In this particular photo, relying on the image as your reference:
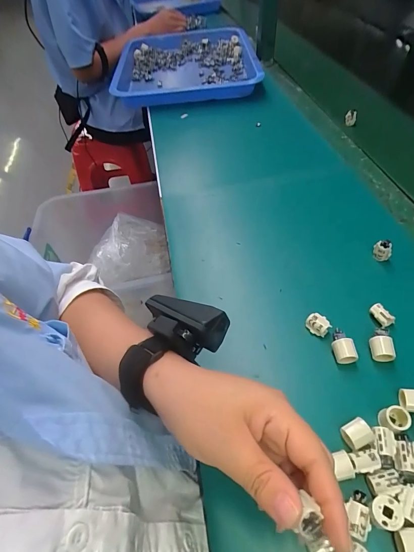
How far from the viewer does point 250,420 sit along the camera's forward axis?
0.19 m

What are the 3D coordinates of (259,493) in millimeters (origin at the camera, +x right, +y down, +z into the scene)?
(28, 118, 177)

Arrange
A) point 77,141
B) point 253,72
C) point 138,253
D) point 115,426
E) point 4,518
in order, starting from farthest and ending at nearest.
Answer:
point 77,141 > point 138,253 > point 253,72 > point 115,426 > point 4,518

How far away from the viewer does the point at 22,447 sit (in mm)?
158

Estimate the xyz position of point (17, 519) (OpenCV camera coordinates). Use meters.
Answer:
(-0.086, 0.110, 0.148)

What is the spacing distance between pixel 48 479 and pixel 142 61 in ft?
3.35

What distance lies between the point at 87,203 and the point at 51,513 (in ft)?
5.04

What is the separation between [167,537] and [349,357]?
213mm

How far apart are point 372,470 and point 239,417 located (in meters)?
0.14

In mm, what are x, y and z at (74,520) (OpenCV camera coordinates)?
(-64, 118, 157)

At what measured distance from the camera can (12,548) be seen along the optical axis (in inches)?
5.57

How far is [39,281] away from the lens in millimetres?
281

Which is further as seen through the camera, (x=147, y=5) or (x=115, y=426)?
(x=147, y=5)

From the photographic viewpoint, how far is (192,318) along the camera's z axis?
249 millimetres

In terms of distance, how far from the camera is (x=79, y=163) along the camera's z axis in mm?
1347

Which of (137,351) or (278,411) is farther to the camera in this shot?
(137,351)

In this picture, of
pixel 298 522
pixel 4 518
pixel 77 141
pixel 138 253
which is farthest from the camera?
pixel 77 141

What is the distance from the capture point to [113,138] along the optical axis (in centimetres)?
129.9

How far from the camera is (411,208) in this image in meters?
0.45

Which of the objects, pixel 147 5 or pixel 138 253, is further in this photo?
pixel 147 5

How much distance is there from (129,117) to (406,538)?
1.32 metres

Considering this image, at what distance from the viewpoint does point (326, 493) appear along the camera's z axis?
172 mm

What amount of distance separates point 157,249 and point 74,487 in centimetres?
105.5
